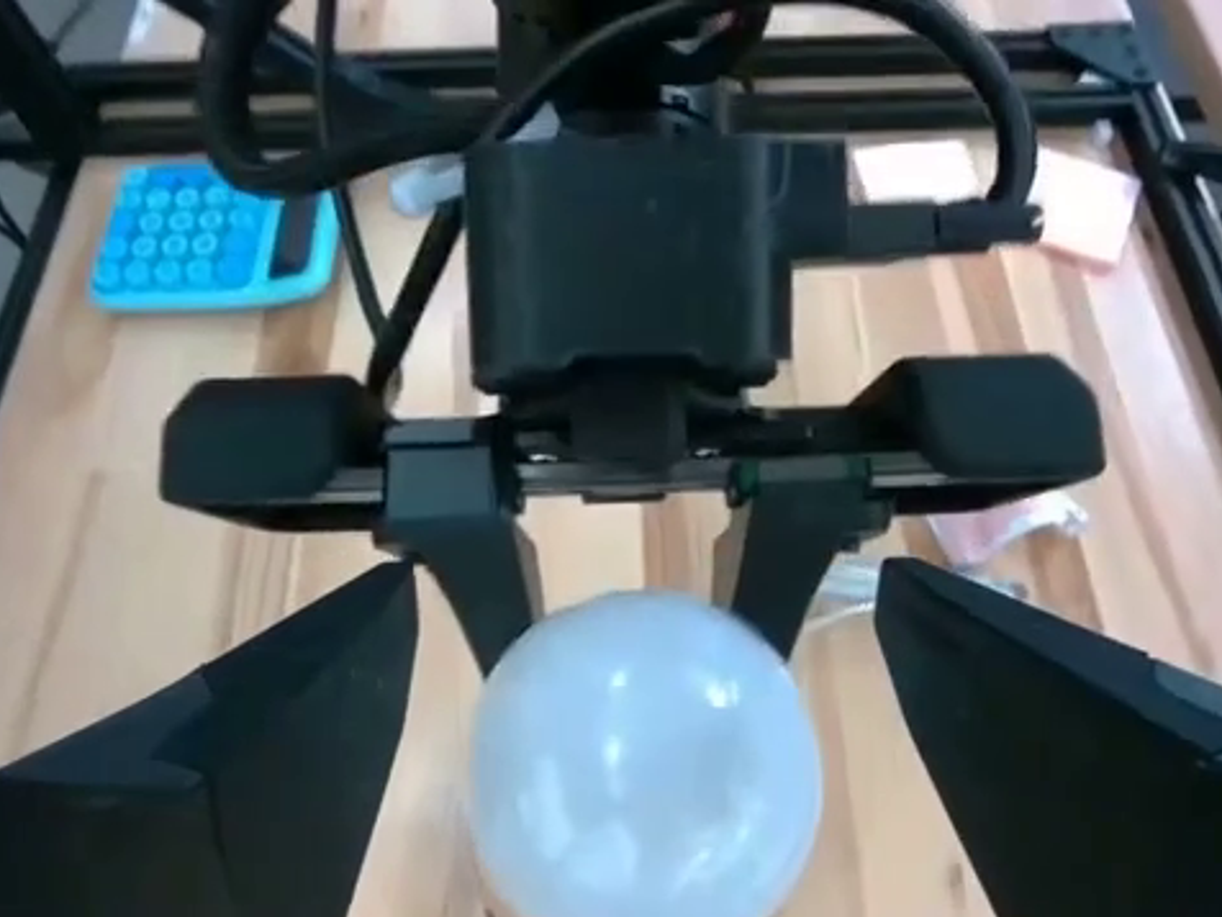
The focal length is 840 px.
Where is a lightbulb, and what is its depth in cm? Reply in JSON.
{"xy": [650, 746], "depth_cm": 12.8}
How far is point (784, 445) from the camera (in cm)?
17.6
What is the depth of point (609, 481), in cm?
18.4
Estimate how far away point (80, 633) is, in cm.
44.0
